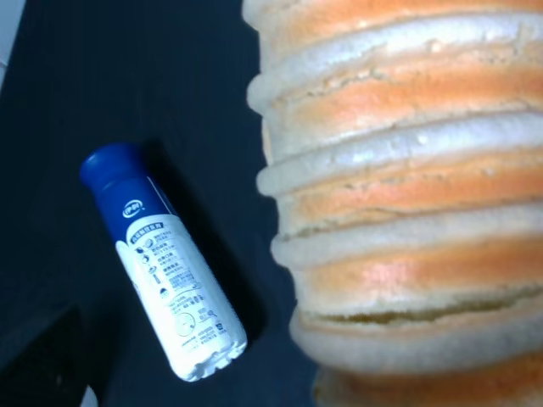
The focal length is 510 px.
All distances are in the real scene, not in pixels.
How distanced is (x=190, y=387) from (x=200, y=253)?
0.073m

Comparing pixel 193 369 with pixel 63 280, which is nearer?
pixel 193 369

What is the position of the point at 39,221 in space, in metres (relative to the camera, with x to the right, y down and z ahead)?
(-0.151, 0.014, 0.342)

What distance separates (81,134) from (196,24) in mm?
104

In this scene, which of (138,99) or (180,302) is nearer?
(180,302)

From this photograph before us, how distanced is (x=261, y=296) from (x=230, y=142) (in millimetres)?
87

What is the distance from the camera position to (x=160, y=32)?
12.47 inches

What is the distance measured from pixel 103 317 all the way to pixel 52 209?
8.3 centimetres

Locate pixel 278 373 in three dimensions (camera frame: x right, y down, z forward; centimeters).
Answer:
(0.4, 8.9, 26.7)

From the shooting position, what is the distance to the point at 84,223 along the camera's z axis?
322mm

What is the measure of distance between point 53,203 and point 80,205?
24mm

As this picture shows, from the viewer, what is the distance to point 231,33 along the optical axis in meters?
0.293

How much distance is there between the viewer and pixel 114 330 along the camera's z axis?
30.1cm

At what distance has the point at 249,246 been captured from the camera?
281mm

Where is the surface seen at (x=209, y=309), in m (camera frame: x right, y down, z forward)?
(-0.029, 0.053, 0.252)

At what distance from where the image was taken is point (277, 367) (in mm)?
267

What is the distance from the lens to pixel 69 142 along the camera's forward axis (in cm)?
34.0

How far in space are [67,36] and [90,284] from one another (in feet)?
0.565

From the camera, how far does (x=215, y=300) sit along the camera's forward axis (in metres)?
0.257

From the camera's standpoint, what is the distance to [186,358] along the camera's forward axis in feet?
0.797

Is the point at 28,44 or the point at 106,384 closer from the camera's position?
the point at 106,384
